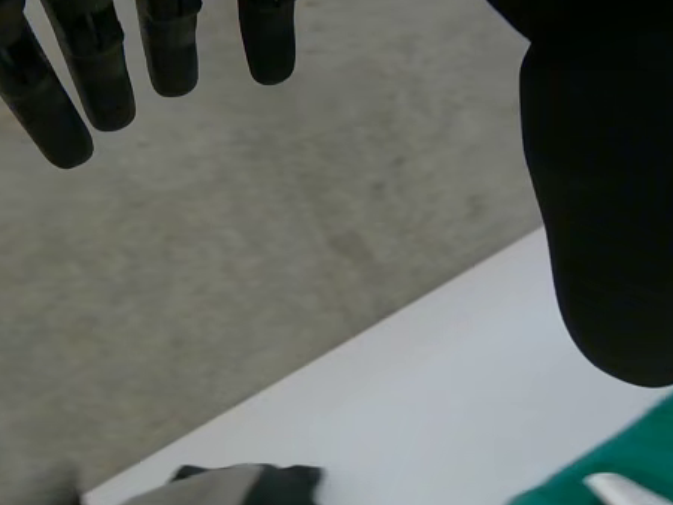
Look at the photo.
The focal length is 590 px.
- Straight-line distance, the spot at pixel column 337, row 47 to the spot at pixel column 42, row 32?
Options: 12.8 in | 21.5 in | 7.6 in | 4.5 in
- 12.8 in
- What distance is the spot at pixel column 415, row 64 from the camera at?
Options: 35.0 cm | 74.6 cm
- 74.6 cm
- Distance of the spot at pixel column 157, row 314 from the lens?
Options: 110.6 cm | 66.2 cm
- 66.2 cm
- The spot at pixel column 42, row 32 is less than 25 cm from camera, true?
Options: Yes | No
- No
